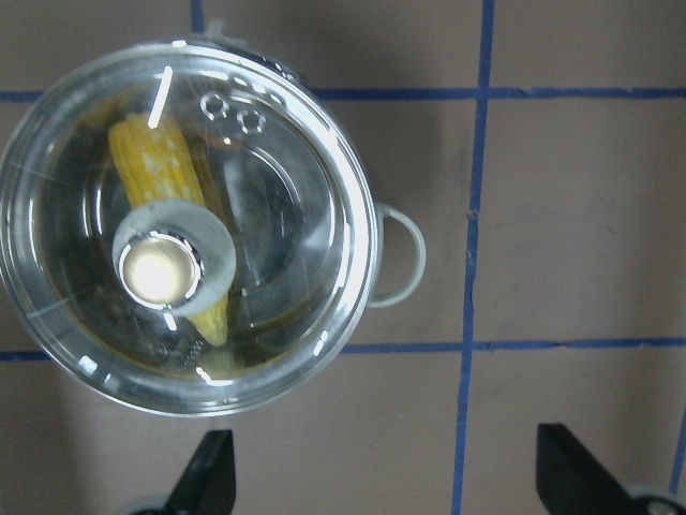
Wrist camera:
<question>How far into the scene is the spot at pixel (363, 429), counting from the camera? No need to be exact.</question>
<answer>~51 centimeters</answer>
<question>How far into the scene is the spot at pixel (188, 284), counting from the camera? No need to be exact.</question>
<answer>~27 centimeters</answer>
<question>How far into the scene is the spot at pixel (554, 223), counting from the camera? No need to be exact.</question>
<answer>~46 centimeters</answer>
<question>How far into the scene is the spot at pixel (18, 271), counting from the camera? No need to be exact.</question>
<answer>~32 centimeters</answer>
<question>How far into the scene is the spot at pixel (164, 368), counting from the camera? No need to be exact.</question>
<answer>~36 centimeters</answer>
